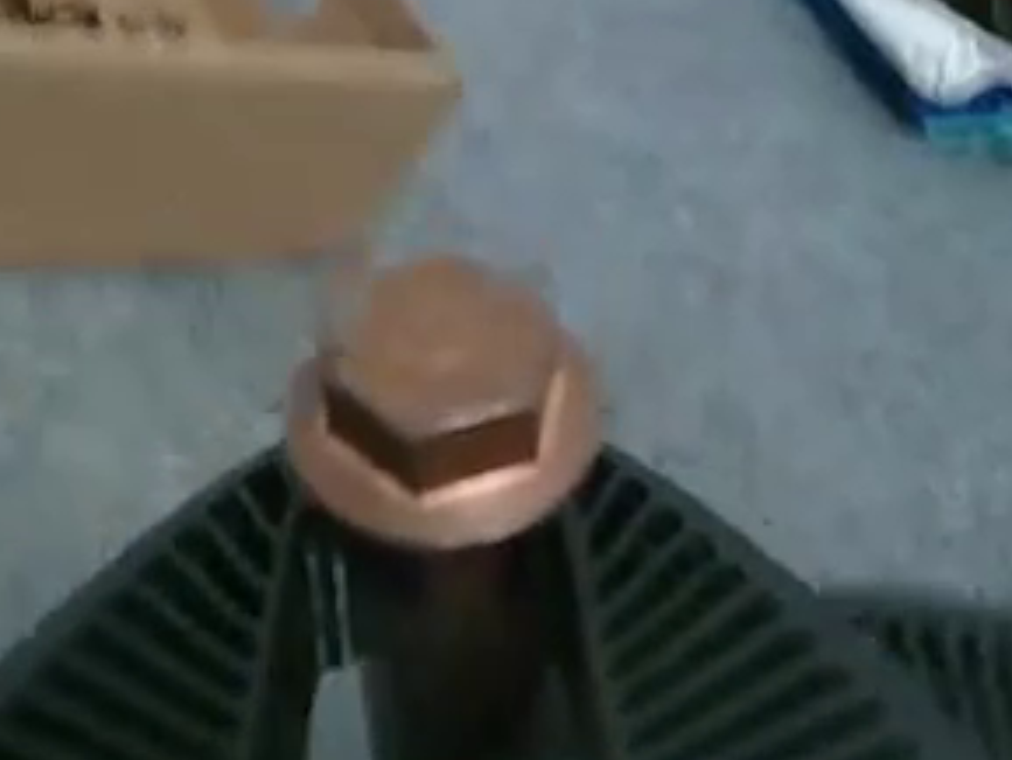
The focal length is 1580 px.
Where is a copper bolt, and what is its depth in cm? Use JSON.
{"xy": [442, 415], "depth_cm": 10.9}
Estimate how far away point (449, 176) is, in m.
0.483
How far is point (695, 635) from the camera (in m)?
0.101
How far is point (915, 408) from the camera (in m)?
0.510
